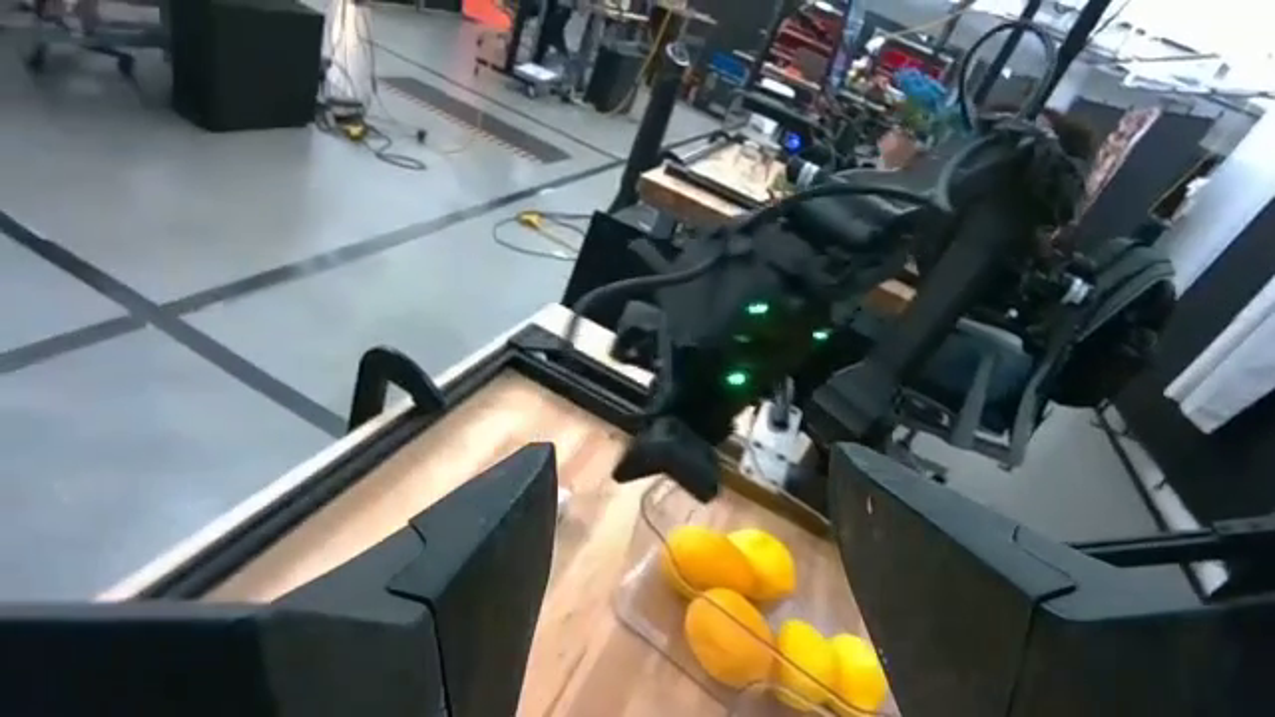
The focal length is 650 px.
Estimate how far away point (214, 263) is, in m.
2.186
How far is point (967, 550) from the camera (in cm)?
6.9
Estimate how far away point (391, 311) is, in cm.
231.2
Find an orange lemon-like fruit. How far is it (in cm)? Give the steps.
Pixel: (728, 630)
Endpoints: (694, 655), (763, 621)
Size in pixels = sqrt((763 - 694)^2 + (655 - 621)^2) = 77 px
Physical size: about 5.9 cm
Depth = focal length * physical size / size in pixels = 650 * 5.9 / 77 = 49.8 cm
